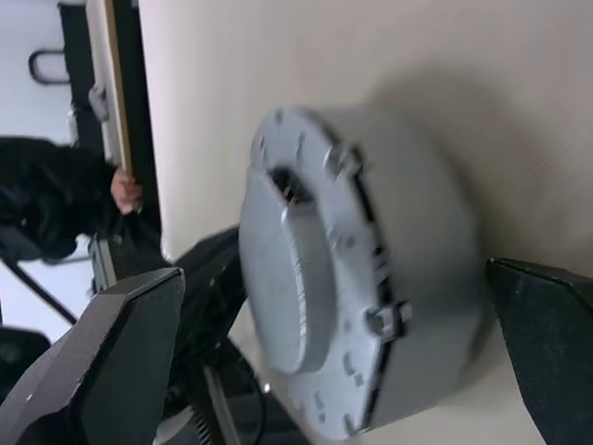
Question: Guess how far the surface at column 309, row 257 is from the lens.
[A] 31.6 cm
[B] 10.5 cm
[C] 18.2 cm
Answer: [B] 10.5 cm

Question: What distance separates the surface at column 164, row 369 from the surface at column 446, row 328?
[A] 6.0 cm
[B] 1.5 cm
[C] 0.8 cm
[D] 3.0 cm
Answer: [A] 6.0 cm

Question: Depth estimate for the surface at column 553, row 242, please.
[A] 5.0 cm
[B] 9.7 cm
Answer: [B] 9.7 cm

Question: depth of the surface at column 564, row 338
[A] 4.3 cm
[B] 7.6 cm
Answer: [B] 7.6 cm

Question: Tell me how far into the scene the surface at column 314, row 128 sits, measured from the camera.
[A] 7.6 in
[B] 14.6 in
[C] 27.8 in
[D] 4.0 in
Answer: [D] 4.0 in

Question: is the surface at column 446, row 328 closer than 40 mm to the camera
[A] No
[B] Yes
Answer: [A] No

